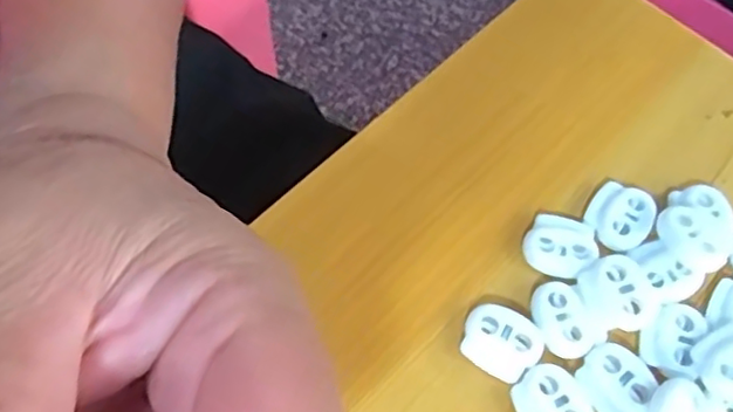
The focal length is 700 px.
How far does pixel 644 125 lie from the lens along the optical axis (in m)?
0.23

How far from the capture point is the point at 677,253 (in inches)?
8.08

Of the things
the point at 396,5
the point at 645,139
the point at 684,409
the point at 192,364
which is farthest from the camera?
the point at 396,5

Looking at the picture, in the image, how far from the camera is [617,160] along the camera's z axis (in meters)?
0.23

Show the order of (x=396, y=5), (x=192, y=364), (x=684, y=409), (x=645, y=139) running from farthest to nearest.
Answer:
(x=396, y=5), (x=645, y=139), (x=684, y=409), (x=192, y=364)

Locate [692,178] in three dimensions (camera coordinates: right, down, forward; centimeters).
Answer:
(10.5, -0.9, 22.5)

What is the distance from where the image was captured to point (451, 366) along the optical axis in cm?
19.6

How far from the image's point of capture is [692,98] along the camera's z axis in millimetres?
239

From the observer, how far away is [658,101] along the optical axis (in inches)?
9.34

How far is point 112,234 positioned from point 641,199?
160 mm

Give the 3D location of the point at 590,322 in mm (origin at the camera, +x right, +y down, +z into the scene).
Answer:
(63, 33, 197)

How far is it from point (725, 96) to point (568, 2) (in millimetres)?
64

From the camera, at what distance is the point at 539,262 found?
208mm

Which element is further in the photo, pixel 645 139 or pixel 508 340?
pixel 645 139

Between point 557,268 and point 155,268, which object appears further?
point 557,268

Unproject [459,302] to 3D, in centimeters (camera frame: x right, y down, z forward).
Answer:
(2.7, 2.8, 20.4)

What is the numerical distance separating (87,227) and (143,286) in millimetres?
15

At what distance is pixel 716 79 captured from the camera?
243 mm

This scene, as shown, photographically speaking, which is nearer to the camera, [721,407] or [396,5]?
[721,407]

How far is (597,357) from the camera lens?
19.5 centimetres

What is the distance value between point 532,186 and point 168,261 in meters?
0.14

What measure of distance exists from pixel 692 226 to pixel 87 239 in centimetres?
16.8
